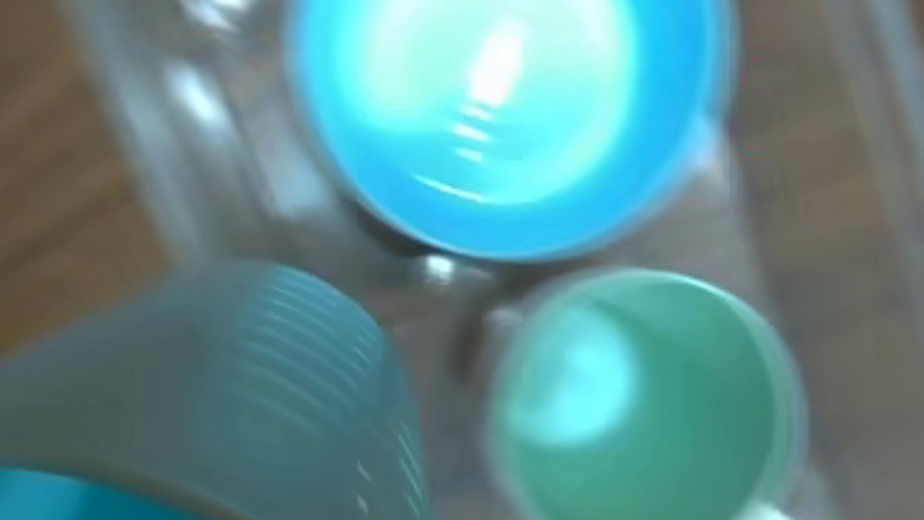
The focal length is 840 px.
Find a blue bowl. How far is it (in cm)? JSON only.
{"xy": [511, 24], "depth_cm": 27.4}
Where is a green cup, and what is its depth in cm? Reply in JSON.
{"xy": [643, 386], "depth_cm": 26.2}
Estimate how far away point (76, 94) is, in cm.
29.0
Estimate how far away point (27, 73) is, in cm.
28.8
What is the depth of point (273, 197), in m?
0.299
